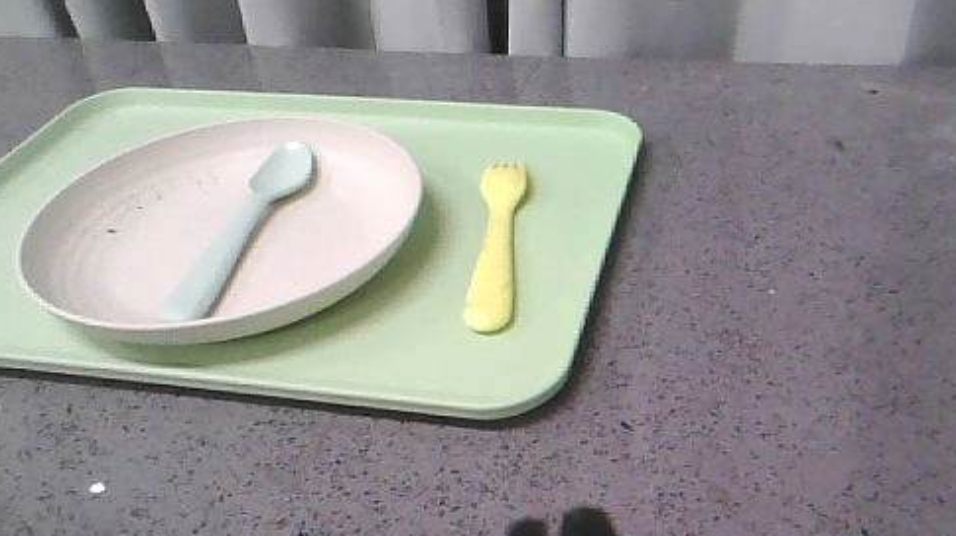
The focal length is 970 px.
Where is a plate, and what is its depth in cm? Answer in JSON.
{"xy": [117, 237], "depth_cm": 51.8}
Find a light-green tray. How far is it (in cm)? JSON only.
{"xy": [393, 349], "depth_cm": 43.8}
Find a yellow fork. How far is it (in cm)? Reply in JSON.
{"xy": [489, 296], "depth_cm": 45.6}
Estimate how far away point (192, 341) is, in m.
0.428
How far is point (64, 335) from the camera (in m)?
0.460
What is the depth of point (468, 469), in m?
0.382
